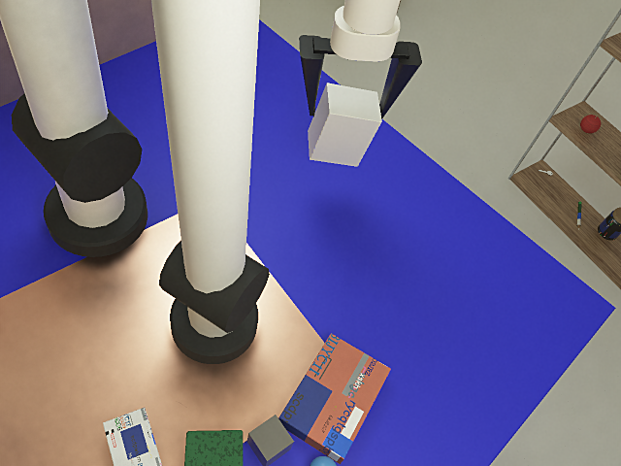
Is the distance from the camera to the block at <270, 441> greater than the distance to the point at <402, 297>? -> no
The point at <255, 31> further away than the box at <334, 398>? -> no
How much farther from the camera is the point at <283, 428> than the point at <208, 182> (centimetres)? Reply in plain English. -> Relative to the camera, the point at <283, 428> is deeper than the point at <208, 182> by 21.9 centimeters.
Can you tell how far the point at <424, 50> is from the camera (centimetres)? Reply in plain English. -> The depth of the point at <424, 50> is 253.3 centimeters.
Please report how much more distance separates the camera from the point at <564, 426> than from the point at <334, 147>. In centimetres, please. Reply in plain English. -> The point at <564, 426> sits deeper in the scene than the point at <334, 147>, by 82.5 centimeters.
